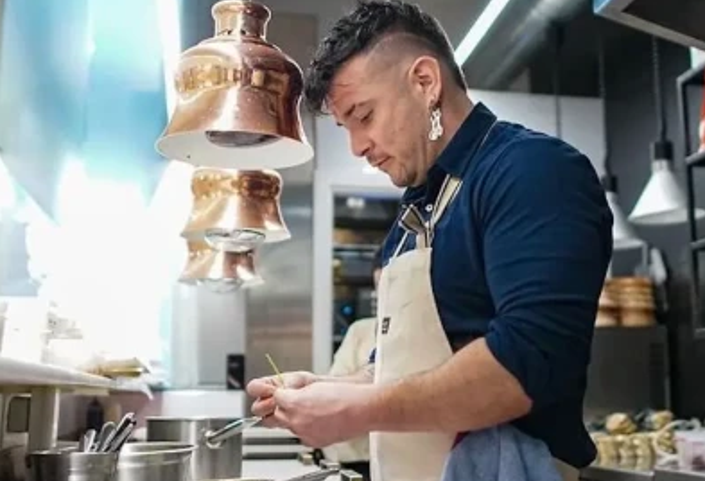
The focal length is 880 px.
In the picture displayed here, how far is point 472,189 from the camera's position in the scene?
52.7 inches

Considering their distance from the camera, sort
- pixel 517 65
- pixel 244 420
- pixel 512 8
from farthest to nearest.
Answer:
1. pixel 517 65
2. pixel 512 8
3. pixel 244 420

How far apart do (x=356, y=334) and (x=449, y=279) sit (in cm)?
278

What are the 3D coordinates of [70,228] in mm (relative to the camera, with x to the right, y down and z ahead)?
(-1351, -55, 4305)

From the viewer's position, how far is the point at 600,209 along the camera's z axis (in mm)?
1263

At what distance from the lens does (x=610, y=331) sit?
417 cm

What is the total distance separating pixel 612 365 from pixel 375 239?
92.4 inches

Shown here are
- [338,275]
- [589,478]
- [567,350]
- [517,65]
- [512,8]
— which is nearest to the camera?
[567,350]

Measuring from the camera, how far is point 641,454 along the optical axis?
3.17 metres

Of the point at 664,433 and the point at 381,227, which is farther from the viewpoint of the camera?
the point at 381,227

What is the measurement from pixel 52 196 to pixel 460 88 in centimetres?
245

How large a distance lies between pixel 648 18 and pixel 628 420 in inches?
75.5

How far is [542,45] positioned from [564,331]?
3.91 meters

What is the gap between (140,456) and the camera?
1697mm

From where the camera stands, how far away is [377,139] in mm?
1548

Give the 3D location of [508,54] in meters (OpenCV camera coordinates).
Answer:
(0.78, -0.92, 4.33)

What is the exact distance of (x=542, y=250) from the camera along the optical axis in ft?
3.90

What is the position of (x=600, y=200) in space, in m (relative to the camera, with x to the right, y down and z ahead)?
(0.36, -0.06, 1.27)

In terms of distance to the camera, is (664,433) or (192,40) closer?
(192,40)

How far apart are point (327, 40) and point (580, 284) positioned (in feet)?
2.29

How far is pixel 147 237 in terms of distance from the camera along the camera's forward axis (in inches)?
209

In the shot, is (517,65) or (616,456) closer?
(616,456)

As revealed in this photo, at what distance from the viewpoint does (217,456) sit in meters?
2.10
